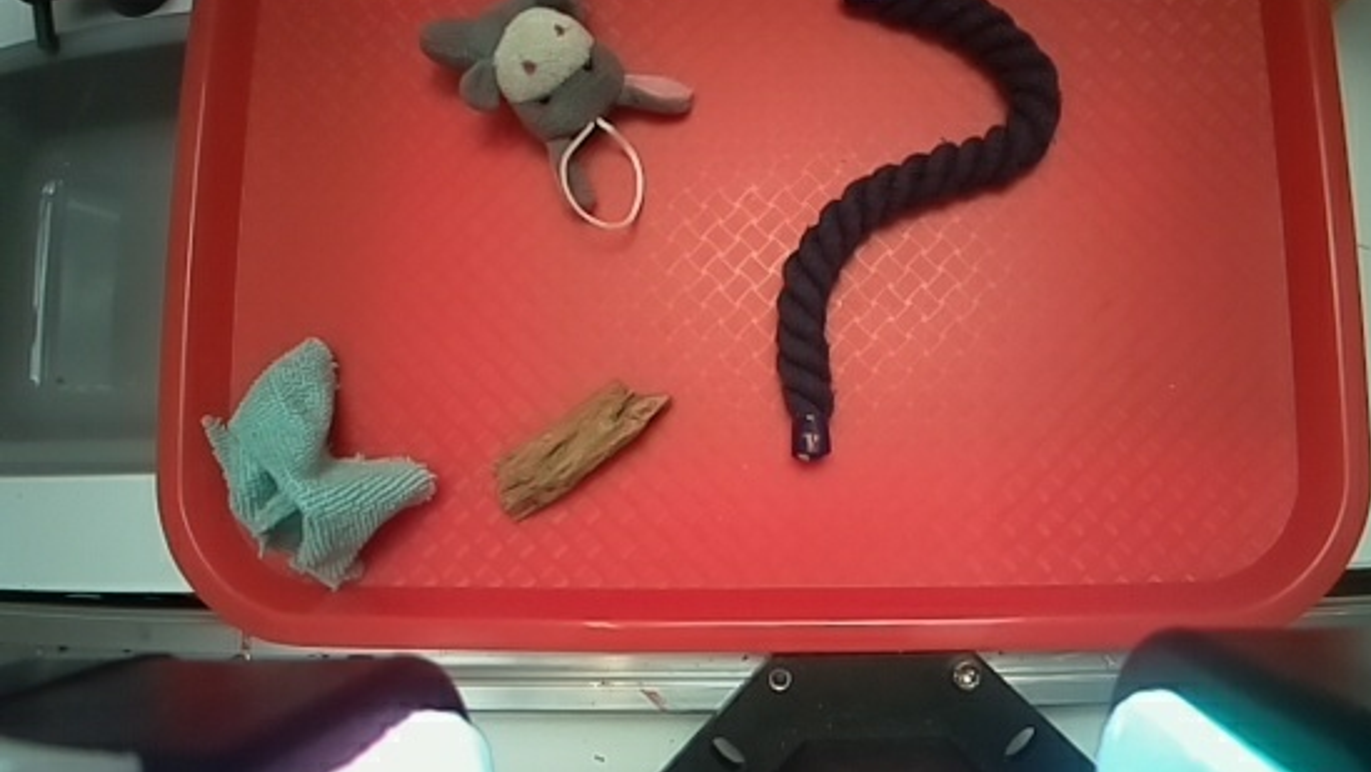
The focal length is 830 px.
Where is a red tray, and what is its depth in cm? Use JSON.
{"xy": [747, 568], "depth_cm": 28.1}
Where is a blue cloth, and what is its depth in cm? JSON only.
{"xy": [305, 465], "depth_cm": 26.9}
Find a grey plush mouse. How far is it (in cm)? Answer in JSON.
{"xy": [540, 56], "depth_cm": 26.9}
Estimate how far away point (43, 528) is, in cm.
28.7
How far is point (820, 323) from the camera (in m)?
0.280
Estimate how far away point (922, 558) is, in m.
0.280
